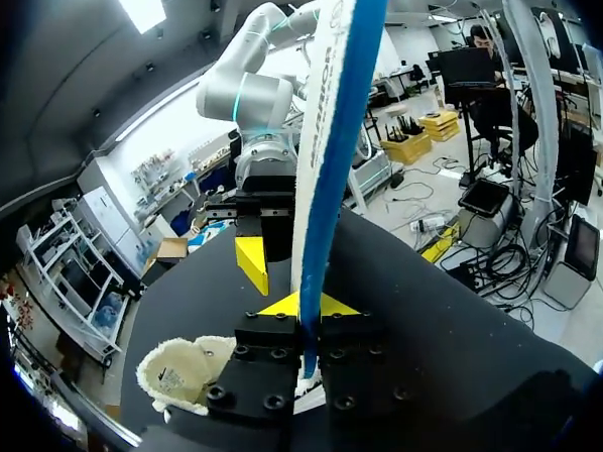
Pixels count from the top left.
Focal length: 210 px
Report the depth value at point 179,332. Roughly 0.339 meters from the viewpoint.
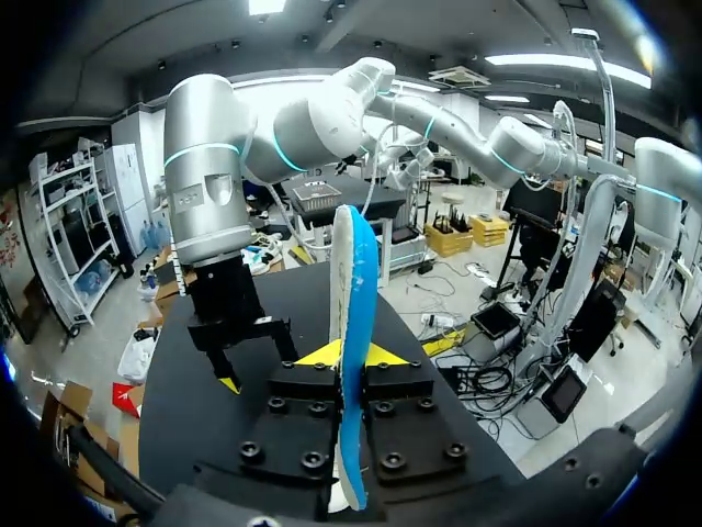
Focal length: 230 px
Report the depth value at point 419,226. Roughly 2.473 meters from the viewpoint.
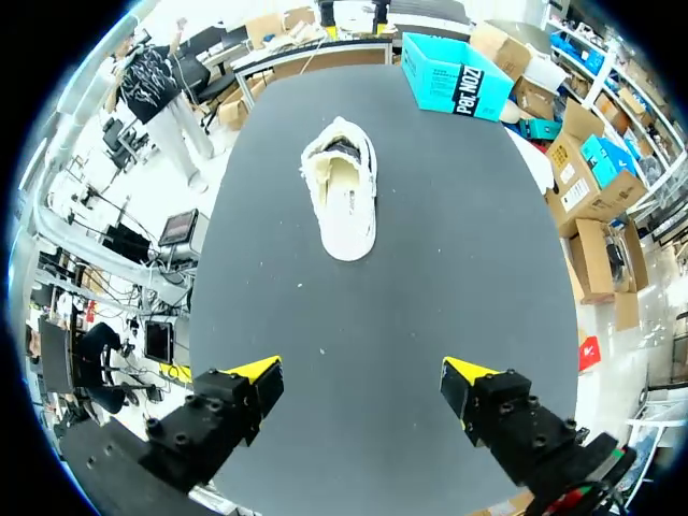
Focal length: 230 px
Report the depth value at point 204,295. Roughly 0.324 meters from the viewpoint.
